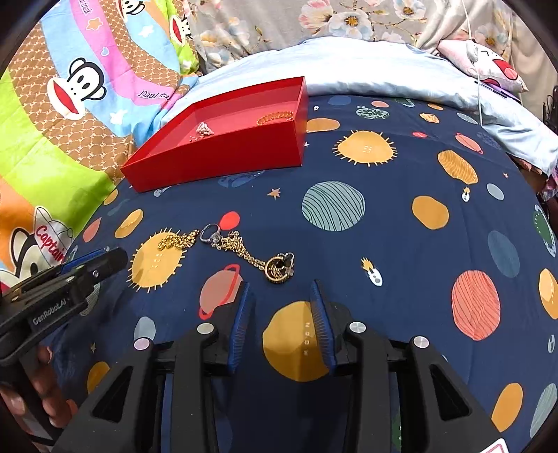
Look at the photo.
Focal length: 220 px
Which is the far one, the spot at pixel 366,284 or the spot at pixel 149,128?
The spot at pixel 149,128.
How far back from the lens is the spot at pixel 215,352?
2.6 inches.
Does the spot at pixel 150,305 appear closer to the camera than the spot at pixel 303,93 in this picture?
Yep.
Find the depth of the spot at pixel 243,402.
3.6 inches.
